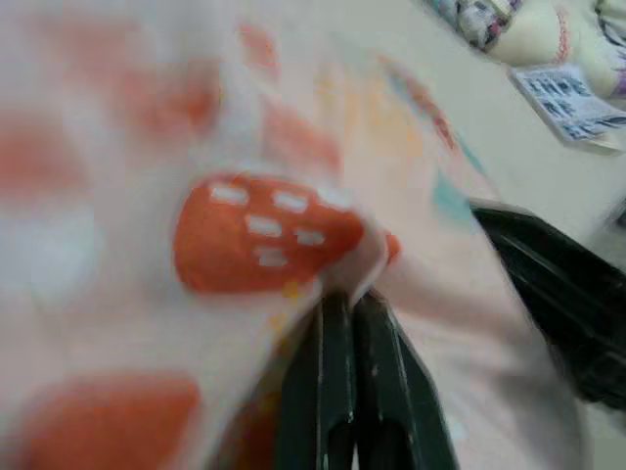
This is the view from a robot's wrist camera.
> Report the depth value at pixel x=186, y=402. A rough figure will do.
77 millimeters
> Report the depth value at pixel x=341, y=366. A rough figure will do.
74 millimeters
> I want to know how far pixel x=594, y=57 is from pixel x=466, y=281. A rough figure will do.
928 millimeters
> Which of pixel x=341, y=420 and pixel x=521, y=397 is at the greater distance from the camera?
pixel x=521, y=397
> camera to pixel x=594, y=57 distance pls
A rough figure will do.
795 millimeters
